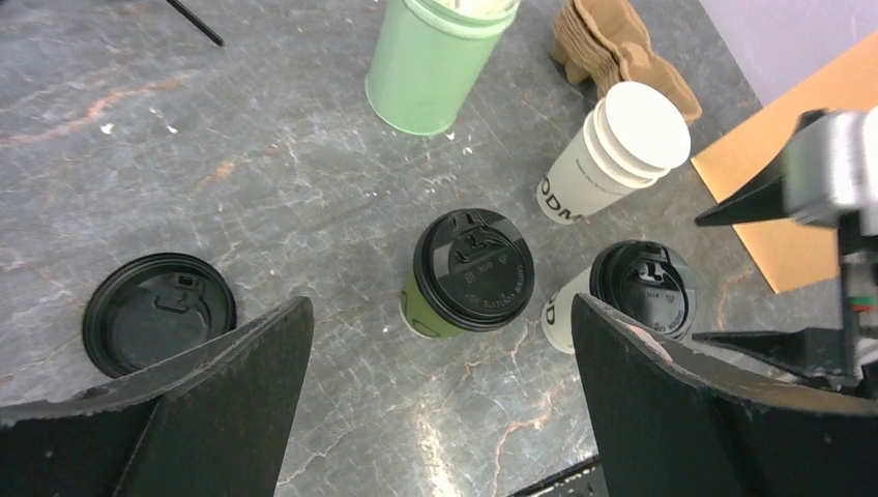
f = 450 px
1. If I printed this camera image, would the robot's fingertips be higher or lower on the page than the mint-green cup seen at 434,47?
lower
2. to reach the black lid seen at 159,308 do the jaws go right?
no
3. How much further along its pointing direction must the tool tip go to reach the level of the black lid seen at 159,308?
approx. 8.9 cm
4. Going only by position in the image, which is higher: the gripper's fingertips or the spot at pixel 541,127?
the spot at pixel 541,127
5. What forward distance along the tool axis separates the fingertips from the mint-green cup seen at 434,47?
approx. 28.8 cm
